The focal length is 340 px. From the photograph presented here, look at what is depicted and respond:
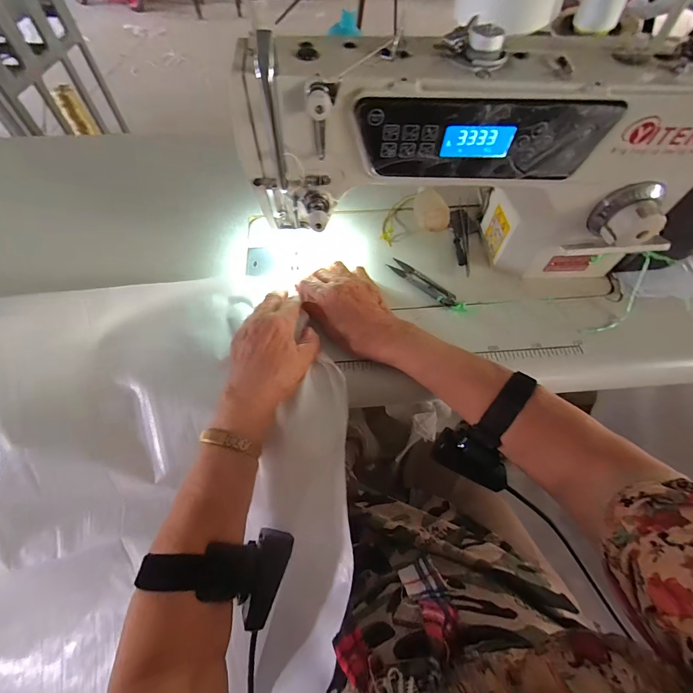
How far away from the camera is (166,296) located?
1.279 ft

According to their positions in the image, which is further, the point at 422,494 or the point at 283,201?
the point at 422,494

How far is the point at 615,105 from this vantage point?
0.261m

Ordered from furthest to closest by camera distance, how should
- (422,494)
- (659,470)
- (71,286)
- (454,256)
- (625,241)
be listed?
(71,286) → (422,494) → (454,256) → (625,241) → (659,470)

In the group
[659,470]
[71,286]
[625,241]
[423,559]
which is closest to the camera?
[659,470]

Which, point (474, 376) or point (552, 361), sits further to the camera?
point (552, 361)

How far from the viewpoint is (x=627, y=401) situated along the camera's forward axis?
62.3cm

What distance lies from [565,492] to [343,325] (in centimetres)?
24.0

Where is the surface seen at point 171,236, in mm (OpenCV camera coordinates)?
(-475, -298, 934)

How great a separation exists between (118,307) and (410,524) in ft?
1.447

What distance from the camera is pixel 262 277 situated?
0.434 m

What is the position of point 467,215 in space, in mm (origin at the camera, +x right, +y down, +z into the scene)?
(167, -182, 477)

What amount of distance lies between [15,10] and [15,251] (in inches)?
45.36

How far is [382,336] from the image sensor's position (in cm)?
33.9

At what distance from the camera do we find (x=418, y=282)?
42.7 cm

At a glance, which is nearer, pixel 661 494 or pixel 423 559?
pixel 661 494

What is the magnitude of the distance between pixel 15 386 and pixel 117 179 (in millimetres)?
683

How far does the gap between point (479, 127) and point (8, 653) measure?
27.54 inches

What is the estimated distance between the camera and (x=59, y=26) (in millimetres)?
1256

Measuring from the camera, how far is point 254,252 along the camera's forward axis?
45.6 cm

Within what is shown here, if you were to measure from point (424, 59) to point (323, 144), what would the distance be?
0.098 metres

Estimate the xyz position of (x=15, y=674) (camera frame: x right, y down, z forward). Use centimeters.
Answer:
(-35.8, 35.6, 37.3)

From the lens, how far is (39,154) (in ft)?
2.208
